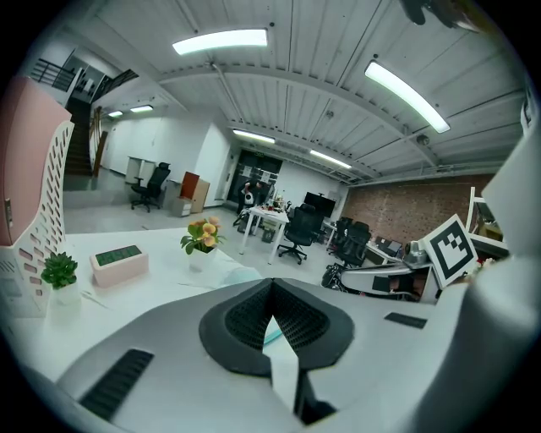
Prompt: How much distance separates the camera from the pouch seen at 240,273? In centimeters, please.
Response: 27.5 cm

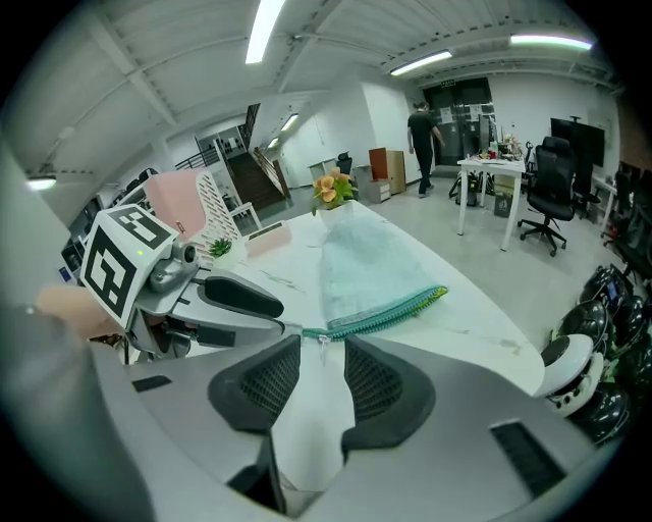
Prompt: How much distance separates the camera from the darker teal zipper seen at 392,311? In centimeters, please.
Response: 14.3 cm

